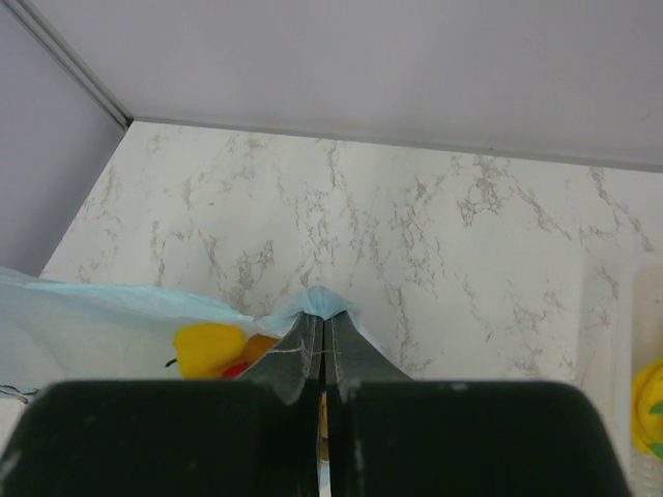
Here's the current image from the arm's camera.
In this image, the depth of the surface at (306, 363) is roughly 85 millimeters.
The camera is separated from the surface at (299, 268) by 645 millimeters.
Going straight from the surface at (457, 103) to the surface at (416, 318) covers 328 millimeters.
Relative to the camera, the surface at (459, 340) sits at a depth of 545 millimeters.
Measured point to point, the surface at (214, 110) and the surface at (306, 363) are 805 millimeters apart.
